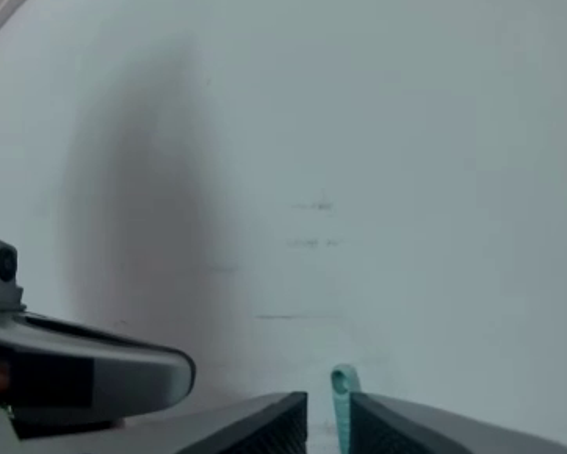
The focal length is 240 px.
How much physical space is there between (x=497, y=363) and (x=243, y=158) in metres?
0.294

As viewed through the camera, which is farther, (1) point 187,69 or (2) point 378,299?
(1) point 187,69

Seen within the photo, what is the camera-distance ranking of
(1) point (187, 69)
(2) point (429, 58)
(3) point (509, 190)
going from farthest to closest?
(1) point (187, 69), (2) point (429, 58), (3) point (509, 190)

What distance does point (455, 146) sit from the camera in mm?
169

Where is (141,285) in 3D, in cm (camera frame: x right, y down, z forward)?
(-13.9, 5.2, 21.4)

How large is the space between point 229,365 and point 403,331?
0.154 m

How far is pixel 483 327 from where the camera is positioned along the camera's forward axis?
0.144 m

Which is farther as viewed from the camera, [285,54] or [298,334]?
[285,54]

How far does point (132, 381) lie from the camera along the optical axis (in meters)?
0.076

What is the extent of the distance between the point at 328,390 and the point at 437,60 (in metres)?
0.324

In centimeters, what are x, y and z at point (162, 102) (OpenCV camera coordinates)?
(-12.6, -13.0, 23.1)

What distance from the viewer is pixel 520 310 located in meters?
0.137

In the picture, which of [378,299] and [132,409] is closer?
[132,409]

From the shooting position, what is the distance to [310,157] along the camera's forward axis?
193 mm

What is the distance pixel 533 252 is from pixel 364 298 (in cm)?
16.7

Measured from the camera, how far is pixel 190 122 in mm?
220

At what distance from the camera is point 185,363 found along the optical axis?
9.6 cm

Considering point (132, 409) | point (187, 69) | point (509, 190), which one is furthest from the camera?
point (187, 69)

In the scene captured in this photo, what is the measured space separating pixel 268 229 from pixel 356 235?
0.070 meters

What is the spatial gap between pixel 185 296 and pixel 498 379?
0.303m

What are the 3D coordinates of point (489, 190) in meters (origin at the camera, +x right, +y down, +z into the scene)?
(0.173, -0.039, 0.158)

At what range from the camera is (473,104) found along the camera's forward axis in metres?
0.169

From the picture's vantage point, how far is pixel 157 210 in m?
0.217
